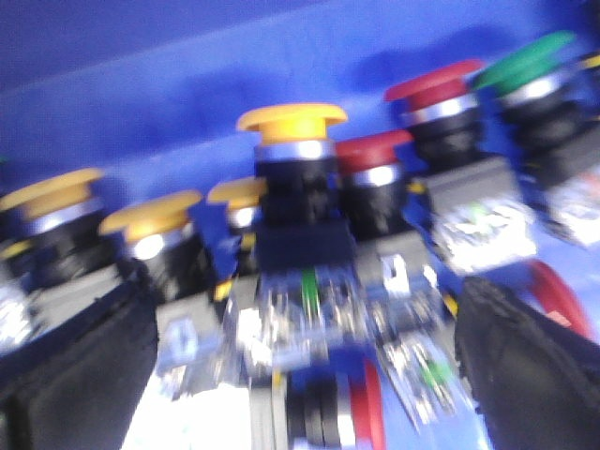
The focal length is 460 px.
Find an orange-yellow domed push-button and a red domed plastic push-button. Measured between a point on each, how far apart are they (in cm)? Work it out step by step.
Orange-yellow domed push-button: at (163, 215), depth ≈ 16.4 cm
Red domed plastic push-button: at (442, 84), depth ≈ 16.5 cm
Gap across the image ≈ 11.0 cm
Depth gap = 16.5 - 16.4 = 0.1 cm
Straight-line distance = √(gap across the image² + depth gap²) = √(11.0² + 0.1²) = 11.0 cm
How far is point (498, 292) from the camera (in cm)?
9.4
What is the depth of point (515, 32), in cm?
19.0
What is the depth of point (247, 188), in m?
0.167
